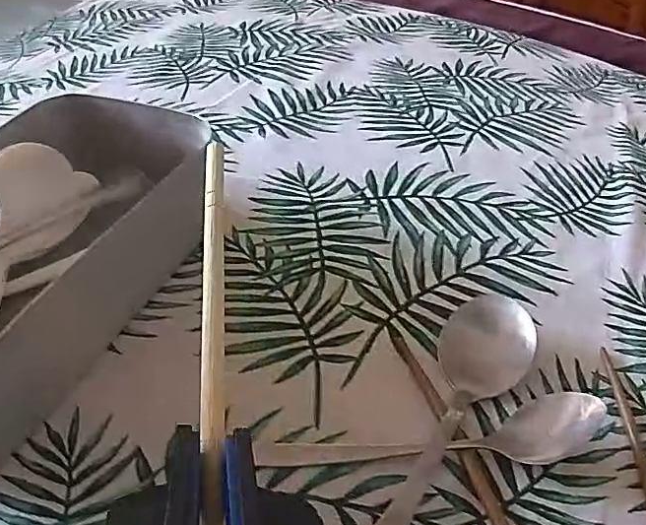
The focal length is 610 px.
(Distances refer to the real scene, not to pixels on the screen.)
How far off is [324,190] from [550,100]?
0.251 m

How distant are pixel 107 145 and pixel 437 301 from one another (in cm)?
20.6

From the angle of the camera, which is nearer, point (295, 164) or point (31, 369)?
point (31, 369)

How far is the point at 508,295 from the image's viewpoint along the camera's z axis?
296mm

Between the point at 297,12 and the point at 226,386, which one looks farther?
the point at 297,12

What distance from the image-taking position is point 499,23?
3.211 feet

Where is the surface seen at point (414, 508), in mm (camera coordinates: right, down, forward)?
(36, 88, 207)

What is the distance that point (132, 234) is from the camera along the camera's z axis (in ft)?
0.808

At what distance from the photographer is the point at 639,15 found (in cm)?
102.5

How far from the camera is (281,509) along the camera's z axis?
0.093 meters

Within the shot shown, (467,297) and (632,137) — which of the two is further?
(632,137)

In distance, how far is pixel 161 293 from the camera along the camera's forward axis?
28.3 centimetres

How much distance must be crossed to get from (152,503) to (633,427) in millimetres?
219

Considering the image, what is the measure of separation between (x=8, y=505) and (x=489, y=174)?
328 millimetres

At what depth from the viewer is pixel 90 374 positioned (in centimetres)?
24.1

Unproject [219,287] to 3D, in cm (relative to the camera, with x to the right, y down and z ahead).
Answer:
(-2.6, 0.6, 15.2)

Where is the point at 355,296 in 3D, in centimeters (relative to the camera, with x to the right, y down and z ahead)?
(1.6, 1.6, 28.8)

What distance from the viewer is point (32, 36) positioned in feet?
1.852

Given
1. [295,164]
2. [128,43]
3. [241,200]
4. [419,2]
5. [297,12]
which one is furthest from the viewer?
[419,2]

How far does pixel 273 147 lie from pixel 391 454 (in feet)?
0.745

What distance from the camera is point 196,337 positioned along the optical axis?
0.262m

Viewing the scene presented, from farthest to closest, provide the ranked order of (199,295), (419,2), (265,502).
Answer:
(419,2) > (199,295) > (265,502)

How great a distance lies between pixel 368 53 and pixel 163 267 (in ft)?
1.079
